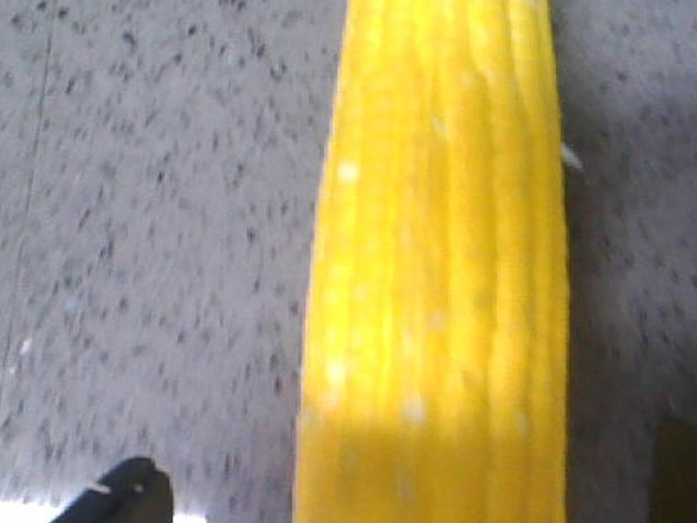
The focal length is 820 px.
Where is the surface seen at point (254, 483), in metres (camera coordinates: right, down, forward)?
(-0.021, 0.050, 0.186)

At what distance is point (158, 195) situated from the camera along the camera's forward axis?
19.7 cm

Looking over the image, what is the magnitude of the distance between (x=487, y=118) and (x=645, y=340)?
6.8cm

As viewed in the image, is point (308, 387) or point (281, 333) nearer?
point (308, 387)

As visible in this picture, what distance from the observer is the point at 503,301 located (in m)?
0.147

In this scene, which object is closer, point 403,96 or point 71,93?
point 403,96

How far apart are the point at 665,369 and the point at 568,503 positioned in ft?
0.123

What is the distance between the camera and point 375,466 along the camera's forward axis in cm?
14.0

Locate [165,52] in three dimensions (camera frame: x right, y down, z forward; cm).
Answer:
(-4.3, -4.9, 20.2)

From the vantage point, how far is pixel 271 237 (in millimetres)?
194

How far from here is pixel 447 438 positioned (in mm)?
140

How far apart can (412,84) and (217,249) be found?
0.215 ft

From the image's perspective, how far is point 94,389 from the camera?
0.629 ft

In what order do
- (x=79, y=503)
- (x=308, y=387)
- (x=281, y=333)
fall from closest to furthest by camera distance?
(x=79, y=503), (x=308, y=387), (x=281, y=333)

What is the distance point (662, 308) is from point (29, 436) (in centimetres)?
14.6

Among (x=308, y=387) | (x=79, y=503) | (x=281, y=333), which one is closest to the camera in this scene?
(x=79, y=503)

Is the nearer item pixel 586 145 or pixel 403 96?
pixel 403 96

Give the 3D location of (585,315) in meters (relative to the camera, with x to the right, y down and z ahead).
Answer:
(0.054, 0.012, 0.186)

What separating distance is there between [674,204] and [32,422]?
6.08 inches

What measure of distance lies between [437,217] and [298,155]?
0.059 m

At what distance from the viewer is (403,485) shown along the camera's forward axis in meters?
0.138

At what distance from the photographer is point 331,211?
157 mm

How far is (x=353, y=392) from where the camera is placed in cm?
14.4
